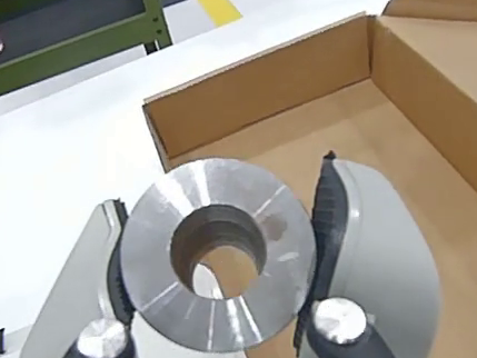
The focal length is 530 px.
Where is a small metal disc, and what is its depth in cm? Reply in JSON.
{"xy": [200, 207], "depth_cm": 11.1}
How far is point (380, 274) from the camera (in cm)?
10.0
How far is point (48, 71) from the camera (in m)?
0.992
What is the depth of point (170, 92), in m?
0.432
